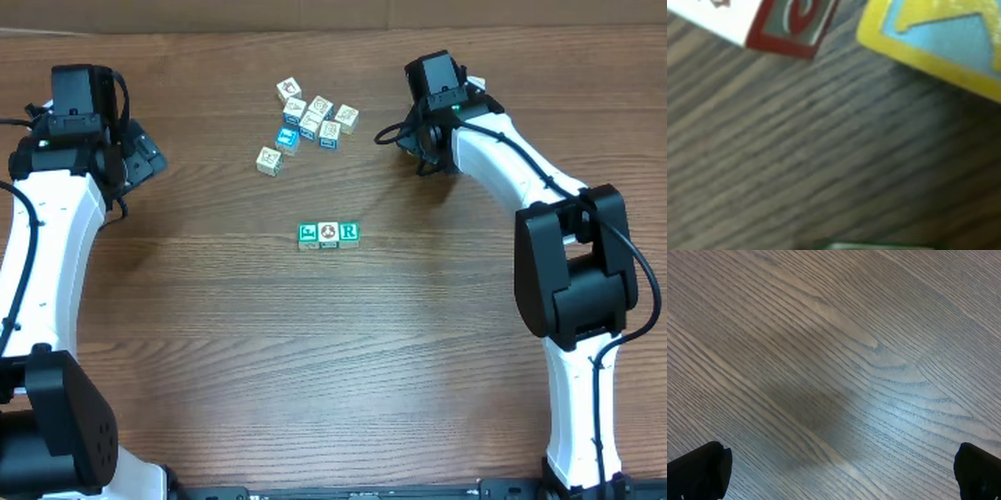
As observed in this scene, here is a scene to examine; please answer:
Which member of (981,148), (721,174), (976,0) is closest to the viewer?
(976,0)

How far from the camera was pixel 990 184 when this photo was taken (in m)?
0.10

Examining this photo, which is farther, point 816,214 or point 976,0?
point 816,214

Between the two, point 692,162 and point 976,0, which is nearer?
point 976,0

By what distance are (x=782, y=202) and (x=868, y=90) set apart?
34 mm

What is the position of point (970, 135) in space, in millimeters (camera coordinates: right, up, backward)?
(29, -2, -106)

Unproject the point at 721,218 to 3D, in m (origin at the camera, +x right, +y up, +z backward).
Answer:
(-0.026, -0.023, -0.128)

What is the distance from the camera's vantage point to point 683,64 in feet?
0.43

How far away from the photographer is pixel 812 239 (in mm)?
120

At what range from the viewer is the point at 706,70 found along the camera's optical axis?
12.9cm

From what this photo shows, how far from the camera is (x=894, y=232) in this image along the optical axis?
0.11m

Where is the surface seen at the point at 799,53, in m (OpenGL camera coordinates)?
(-0.007, 0.015, -0.111)

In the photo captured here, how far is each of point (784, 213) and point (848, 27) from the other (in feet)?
0.15

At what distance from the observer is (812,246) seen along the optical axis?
12.0 centimetres

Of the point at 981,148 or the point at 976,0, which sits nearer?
the point at 976,0

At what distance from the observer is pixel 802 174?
0.394 feet

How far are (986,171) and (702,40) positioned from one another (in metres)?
0.08

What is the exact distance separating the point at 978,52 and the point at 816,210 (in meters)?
0.06

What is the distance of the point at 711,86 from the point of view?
12.9 cm

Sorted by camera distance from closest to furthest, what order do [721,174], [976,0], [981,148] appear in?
[976,0], [981,148], [721,174]

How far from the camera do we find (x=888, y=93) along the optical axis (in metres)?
0.11

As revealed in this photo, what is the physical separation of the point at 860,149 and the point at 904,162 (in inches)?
0.41

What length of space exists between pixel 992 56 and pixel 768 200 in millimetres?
69
